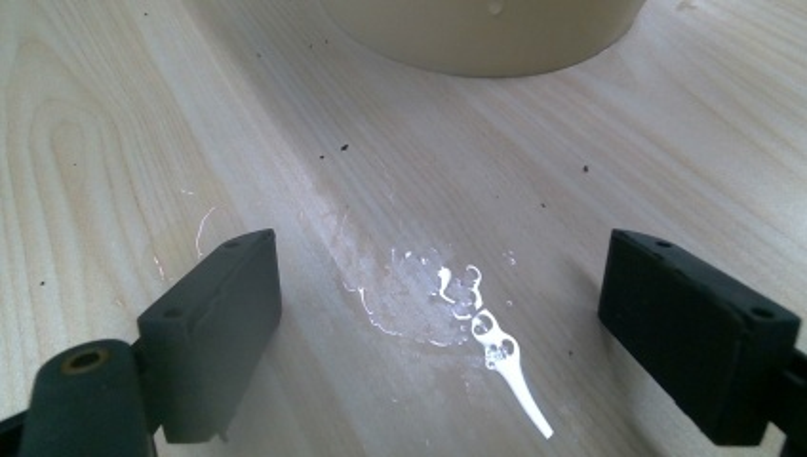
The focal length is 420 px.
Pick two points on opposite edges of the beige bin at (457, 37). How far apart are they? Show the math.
True span: about 9.3 cm
Edge pixels: (356, 38), (617, 38)
Span in the image = 617 - 356 = 261 px
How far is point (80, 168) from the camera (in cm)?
12.6
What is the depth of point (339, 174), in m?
0.123
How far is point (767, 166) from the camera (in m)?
0.123
